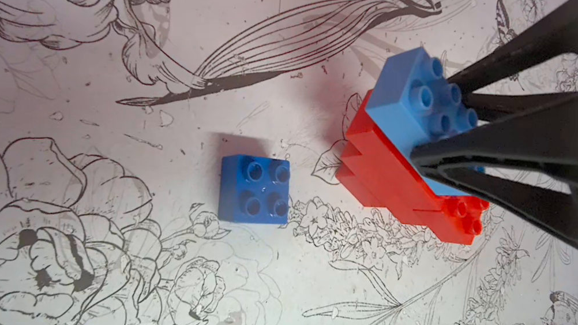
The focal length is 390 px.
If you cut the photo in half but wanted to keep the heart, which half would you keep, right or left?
right

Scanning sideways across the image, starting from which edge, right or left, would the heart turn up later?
left

